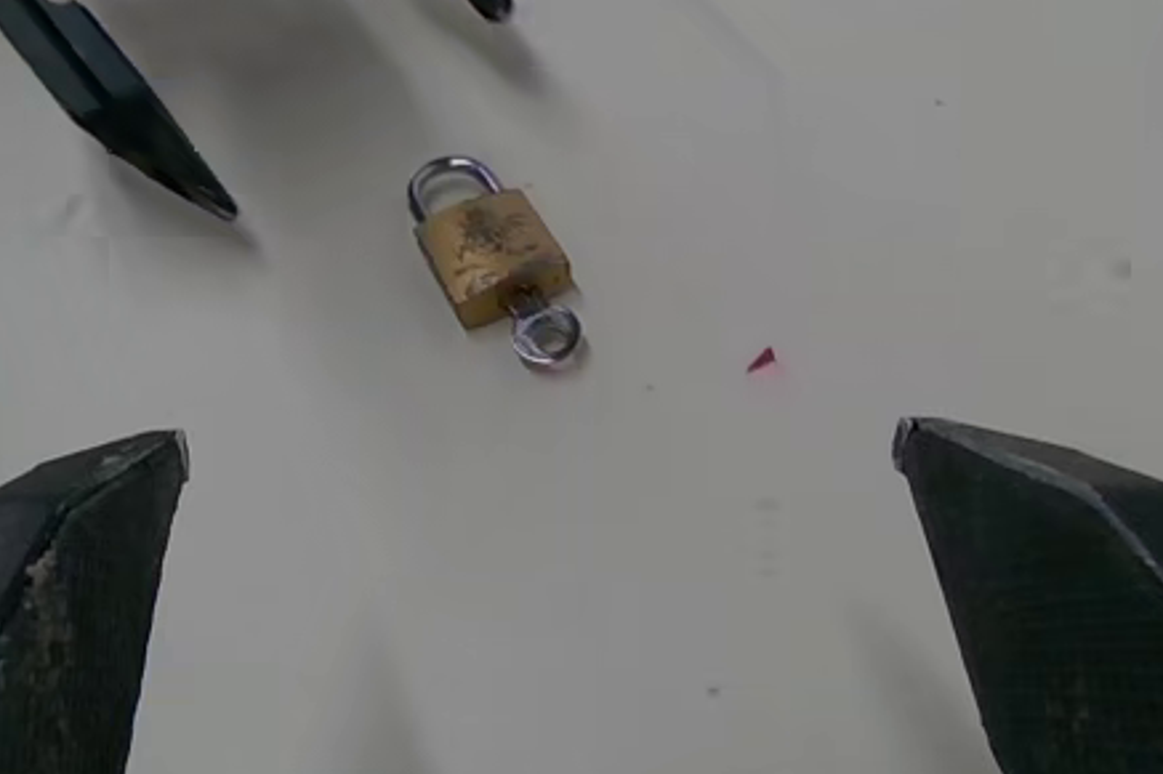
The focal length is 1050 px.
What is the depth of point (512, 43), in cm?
25.1
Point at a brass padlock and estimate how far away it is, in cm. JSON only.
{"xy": [498, 264], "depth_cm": 19.8}
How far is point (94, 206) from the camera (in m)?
0.233
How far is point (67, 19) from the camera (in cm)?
20.8
